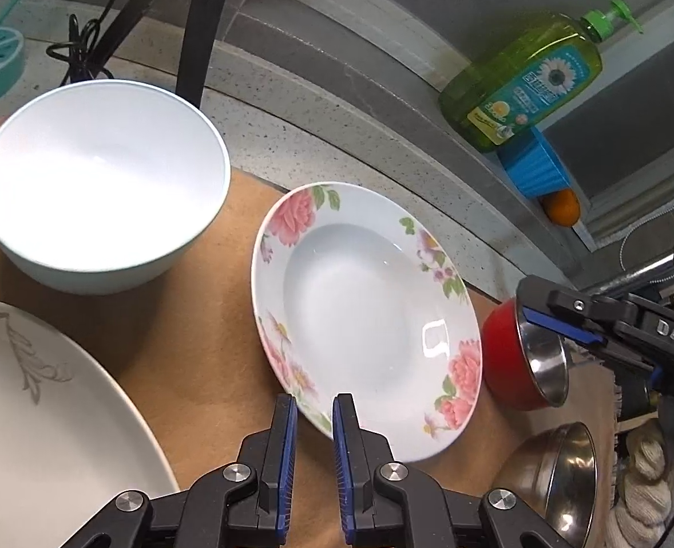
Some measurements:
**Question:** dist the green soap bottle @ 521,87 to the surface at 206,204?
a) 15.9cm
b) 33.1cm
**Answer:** b

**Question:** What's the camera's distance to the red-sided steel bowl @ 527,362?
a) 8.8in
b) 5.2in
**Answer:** a

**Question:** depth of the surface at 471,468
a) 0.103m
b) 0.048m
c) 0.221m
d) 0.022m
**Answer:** c

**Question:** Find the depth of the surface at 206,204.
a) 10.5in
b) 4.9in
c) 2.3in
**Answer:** b

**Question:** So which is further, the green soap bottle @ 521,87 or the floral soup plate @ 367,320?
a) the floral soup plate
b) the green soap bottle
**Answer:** b

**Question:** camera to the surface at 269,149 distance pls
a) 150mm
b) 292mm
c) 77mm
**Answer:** b

